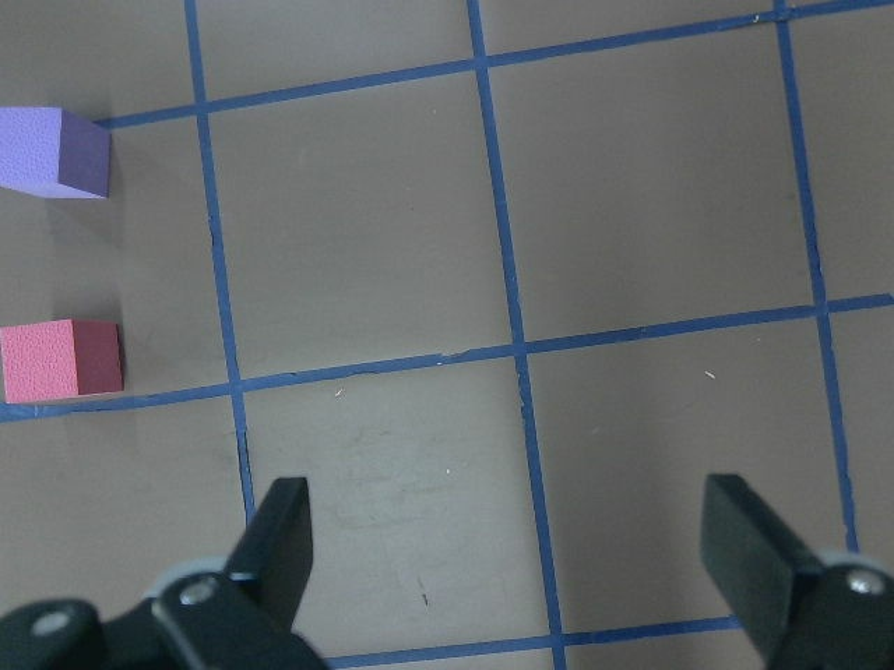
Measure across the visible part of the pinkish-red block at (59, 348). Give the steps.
Physical span ≈ 5.9 cm
Edges: (56, 321), (65, 397)
Span in the image = √((65 − 56)² + (397 − 321)²) = 77 px
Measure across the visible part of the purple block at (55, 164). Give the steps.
Physical span ≈ 7.4 cm
Edges: (55, 108), (55, 197)
Span in the image = 197 − 108 = 89 px
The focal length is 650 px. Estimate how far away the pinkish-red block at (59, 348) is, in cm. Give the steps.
Distance = focal length × physical span / span in the image = 650 × 5.9 / 77 = 49.8 cm
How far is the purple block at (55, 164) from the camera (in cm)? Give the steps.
Distance = focal length × physical span / span in the image = 650 × 7.4 / 89 = 54.0 cm
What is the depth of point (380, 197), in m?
0.541
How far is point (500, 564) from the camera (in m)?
0.530
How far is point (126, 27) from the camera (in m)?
0.559
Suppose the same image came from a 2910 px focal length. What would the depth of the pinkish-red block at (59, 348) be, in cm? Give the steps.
Distance = focal length × physical span / span in the image = 2910 × 5.9 / 77 = 223.0 cm
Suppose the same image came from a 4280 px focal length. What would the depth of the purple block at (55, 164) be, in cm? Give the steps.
Distance = focal length × physical span / span in the image = 4280 × 7.4 / 89 = 355.9 cm
